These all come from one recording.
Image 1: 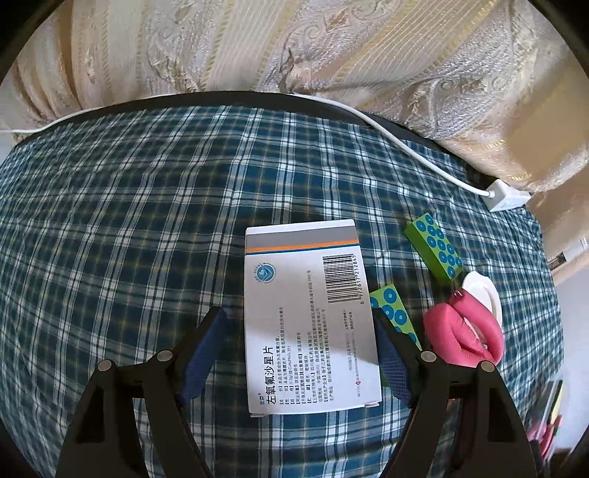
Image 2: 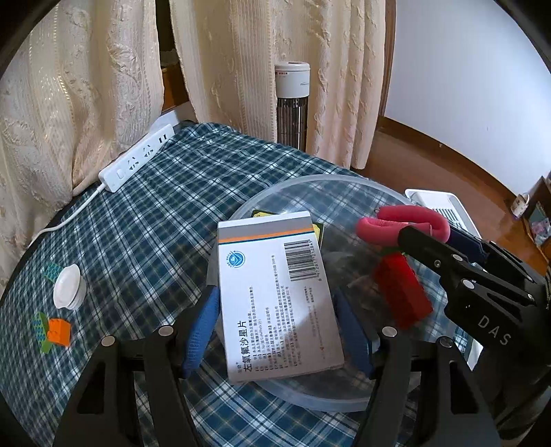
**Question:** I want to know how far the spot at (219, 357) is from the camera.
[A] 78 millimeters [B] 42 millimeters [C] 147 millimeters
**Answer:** C

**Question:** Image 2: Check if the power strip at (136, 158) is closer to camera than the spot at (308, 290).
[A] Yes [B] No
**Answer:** B

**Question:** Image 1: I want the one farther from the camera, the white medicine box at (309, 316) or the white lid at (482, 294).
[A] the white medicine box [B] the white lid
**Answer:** B

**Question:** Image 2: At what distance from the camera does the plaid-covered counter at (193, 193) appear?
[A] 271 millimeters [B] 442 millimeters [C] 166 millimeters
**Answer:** A

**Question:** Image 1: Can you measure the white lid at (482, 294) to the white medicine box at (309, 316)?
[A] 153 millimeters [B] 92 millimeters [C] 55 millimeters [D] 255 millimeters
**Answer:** A

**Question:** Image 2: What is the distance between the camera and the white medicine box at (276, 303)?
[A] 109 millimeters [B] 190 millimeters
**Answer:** A

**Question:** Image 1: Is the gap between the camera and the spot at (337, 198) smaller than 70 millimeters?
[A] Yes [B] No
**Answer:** B

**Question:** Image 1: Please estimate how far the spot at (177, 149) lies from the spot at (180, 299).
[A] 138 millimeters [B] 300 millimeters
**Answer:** A

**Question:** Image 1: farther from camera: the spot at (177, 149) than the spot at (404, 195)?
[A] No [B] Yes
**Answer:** A

